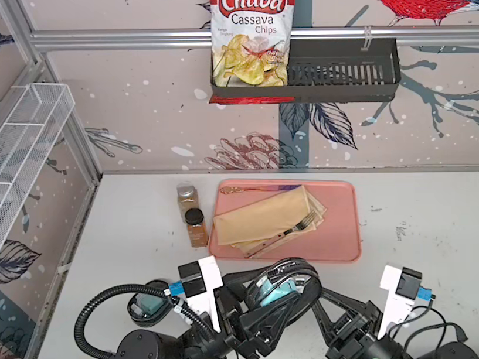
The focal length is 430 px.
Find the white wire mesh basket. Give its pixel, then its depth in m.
(6, 167), 0.814 m
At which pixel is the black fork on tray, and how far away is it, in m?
(305, 221), 1.096 m
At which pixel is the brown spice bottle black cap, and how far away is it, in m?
(197, 228), 1.010 m
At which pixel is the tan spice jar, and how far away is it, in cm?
(188, 198), 105.6 cm
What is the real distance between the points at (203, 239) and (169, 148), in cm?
32.9
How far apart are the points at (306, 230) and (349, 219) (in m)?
0.116
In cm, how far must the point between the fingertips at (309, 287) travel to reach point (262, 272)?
6.7
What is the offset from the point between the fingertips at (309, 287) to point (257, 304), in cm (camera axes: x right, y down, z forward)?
-6.8, 1.2, -4.3
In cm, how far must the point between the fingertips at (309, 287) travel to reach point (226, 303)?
11.3
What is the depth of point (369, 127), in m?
1.173
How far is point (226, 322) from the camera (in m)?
0.536
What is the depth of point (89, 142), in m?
1.194
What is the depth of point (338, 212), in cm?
111.8
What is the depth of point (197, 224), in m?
1.006
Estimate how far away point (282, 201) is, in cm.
113.3
